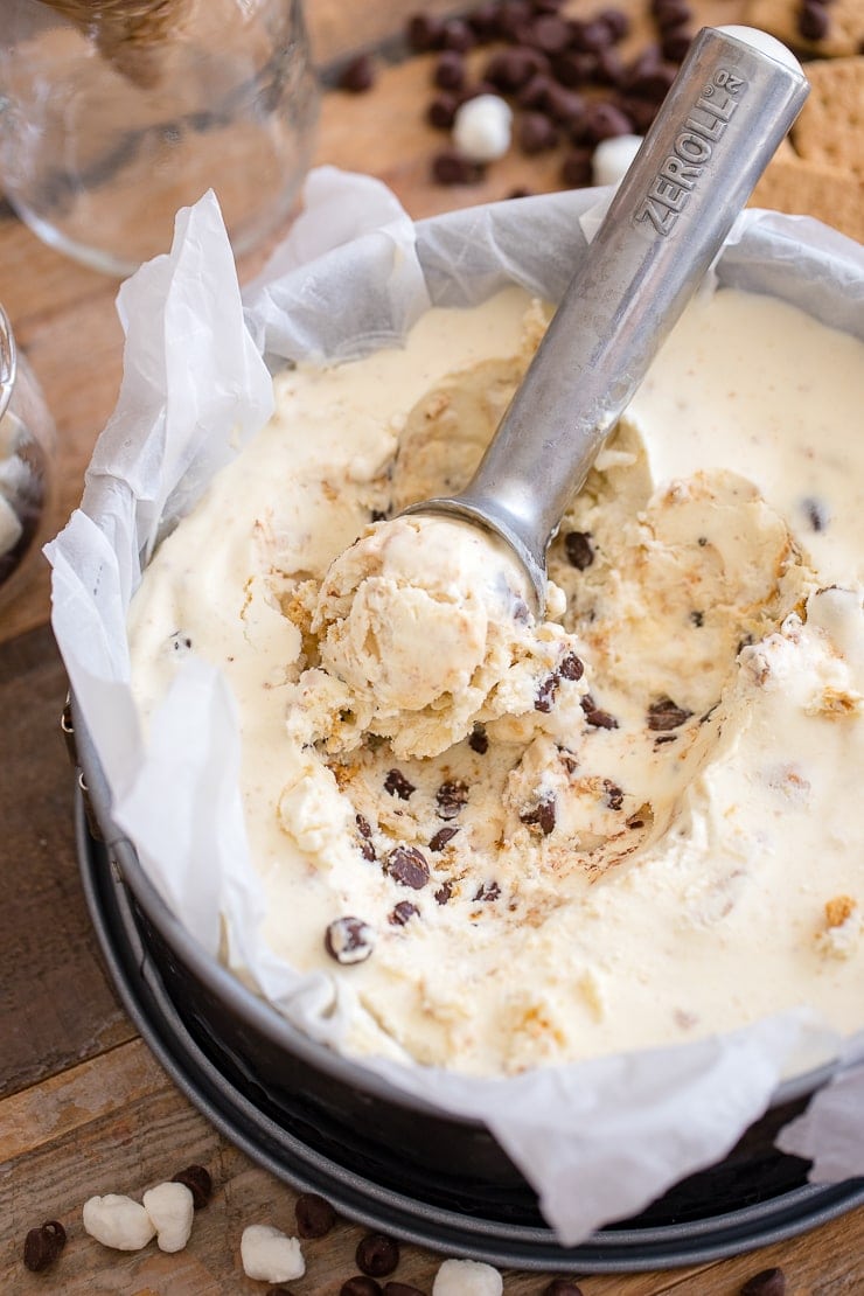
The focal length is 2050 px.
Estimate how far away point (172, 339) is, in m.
0.53
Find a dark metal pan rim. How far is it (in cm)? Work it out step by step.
Location: (263, 1008)
Edge pixels: (103, 836), (792, 1100)
Span in pixels = sqrt((792 - 103)^2 + (1100 - 836)^2) = 738 px
Physical span ≈ 16.6 cm
Distance = focal length * physical span / span in pixels = 2050 * 16.6 / 738 = 46.1 cm
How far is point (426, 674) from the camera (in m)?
0.50
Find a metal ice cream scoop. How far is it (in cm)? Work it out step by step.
Location: (631, 284)
Edge pixels: (495, 532), (767, 39)
Span in pixels = sqrt((767 - 495)^2 + (532 - 39)^2) = 563 px
Physical span ≈ 14.5 cm
Distance = focal length * physical span / span in pixels = 2050 * 14.5 / 563 = 52.8 cm
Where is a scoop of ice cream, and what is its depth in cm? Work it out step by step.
Location: (425, 636)
Edge pixels: (306, 704), (555, 590)
Span in pixels = sqrt((555 - 306)^2 + (704 - 590)^2) = 274 px
Physical span ≈ 6.8 cm
Distance = focal length * physical span / span in pixels = 2050 * 6.8 / 274 = 50.9 cm
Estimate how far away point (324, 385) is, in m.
0.57
